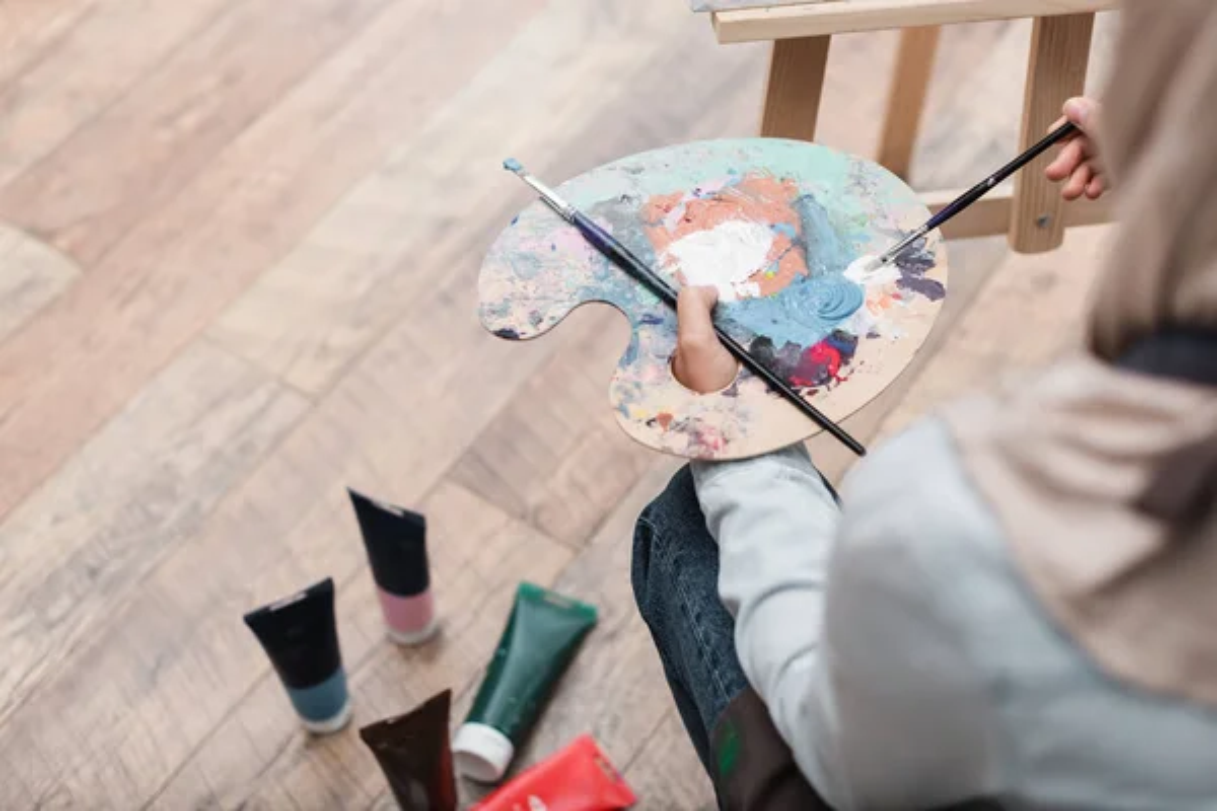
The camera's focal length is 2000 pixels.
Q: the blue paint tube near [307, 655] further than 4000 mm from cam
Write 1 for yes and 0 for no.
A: 0
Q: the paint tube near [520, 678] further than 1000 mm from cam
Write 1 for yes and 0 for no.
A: 1
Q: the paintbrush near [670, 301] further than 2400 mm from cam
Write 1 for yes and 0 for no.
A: 0
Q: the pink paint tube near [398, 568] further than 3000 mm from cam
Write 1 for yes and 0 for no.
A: 0
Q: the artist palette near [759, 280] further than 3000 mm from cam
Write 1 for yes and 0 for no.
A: 0
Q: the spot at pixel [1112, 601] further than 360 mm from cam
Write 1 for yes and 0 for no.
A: 1
